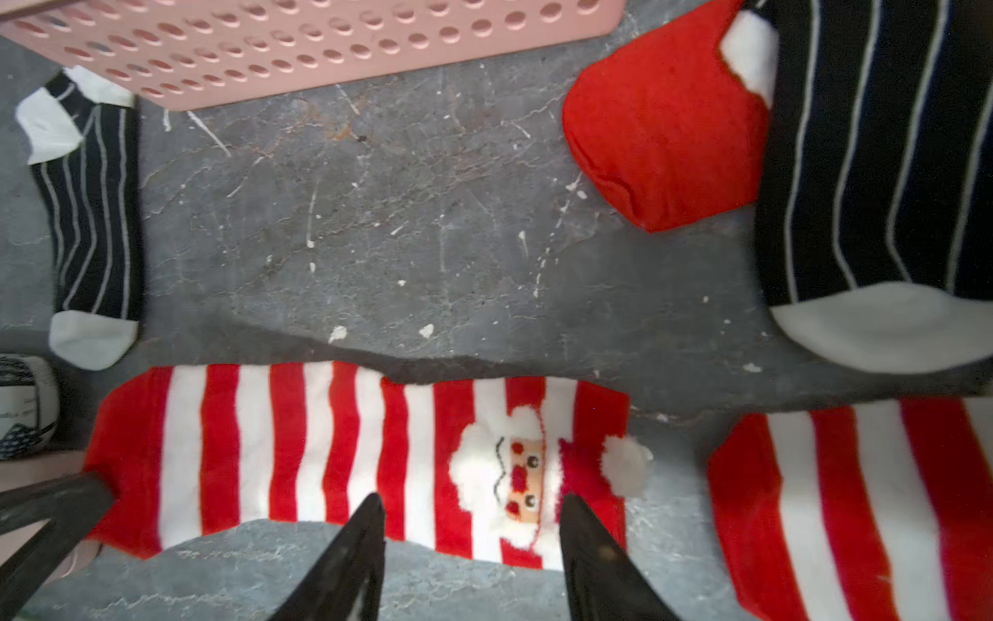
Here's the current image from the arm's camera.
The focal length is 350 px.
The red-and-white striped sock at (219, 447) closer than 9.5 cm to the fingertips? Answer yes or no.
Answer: No
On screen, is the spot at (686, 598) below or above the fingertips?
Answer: Below
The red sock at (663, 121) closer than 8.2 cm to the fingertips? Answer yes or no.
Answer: No
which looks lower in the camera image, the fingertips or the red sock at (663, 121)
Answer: The fingertips
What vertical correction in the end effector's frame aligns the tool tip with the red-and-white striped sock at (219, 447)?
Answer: Down 4.1 cm
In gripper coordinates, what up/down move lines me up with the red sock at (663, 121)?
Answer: Up 8.9 cm
